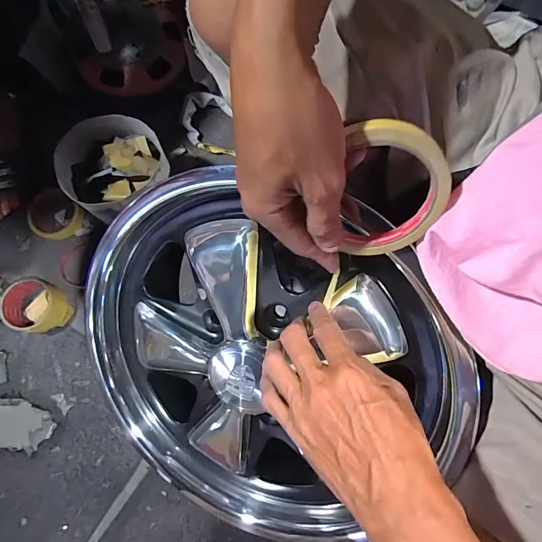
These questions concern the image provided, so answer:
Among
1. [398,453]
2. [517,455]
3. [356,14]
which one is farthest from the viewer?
[517,455]

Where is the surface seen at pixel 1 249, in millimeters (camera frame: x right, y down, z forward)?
(-484, -39, 661)

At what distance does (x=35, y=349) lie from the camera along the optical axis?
0.625m

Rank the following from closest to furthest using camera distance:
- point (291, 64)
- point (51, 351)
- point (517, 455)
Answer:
point (291, 64) < point (517, 455) < point (51, 351)

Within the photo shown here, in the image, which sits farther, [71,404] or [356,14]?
[71,404]

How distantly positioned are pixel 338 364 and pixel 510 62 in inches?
11.04

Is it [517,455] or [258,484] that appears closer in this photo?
[517,455]

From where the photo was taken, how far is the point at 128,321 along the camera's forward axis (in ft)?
1.444

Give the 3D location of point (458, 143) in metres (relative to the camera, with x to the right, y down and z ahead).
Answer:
(0.156, -0.106, 0.307)

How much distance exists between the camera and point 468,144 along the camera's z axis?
1.019 ft

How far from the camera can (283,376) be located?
278 millimetres

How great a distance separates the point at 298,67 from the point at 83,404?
0.625 m

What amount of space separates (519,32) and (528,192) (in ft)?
2.621

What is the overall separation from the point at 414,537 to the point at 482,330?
0.456 ft

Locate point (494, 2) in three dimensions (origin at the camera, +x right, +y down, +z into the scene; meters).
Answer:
(0.367, -0.441, 0.604)

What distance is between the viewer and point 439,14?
28.7 centimetres

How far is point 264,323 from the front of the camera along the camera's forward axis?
1.225 feet

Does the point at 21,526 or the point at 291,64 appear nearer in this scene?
the point at 291,64

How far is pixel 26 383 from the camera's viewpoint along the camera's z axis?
0.612m

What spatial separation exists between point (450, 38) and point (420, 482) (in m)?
0.311

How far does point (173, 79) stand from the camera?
67.0 cm

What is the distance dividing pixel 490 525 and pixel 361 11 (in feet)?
1.257

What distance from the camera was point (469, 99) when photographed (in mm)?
293
